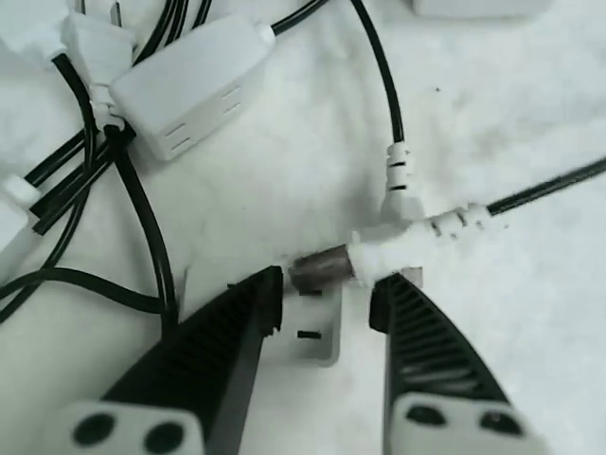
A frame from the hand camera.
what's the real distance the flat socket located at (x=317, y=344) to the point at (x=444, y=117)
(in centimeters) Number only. 9.0
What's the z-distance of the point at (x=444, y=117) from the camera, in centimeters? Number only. 15.2
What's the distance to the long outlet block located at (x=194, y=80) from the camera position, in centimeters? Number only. 12.9
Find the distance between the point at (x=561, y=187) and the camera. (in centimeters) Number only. 14.4
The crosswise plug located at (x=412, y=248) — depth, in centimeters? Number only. 12.7
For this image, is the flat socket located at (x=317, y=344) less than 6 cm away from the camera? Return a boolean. false
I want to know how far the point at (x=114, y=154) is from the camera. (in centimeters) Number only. 14.9
